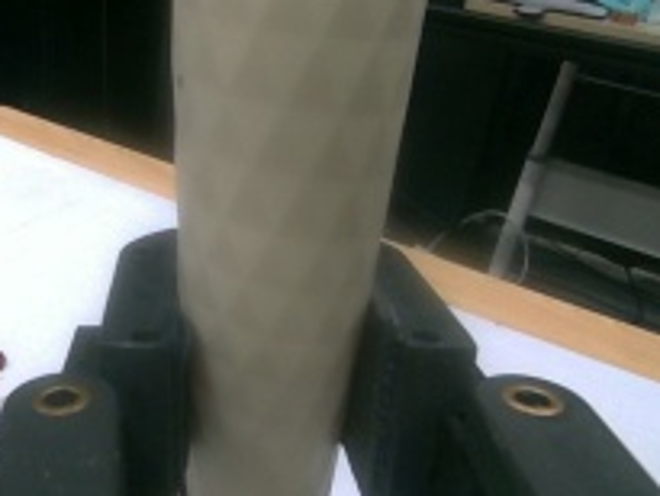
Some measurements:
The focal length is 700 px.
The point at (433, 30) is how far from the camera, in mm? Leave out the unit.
1158

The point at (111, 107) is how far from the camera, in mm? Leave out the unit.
1740

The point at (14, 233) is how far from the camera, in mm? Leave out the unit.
472

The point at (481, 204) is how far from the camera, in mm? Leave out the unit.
1882

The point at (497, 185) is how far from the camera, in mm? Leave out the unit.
1833

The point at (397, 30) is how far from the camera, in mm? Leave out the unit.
66

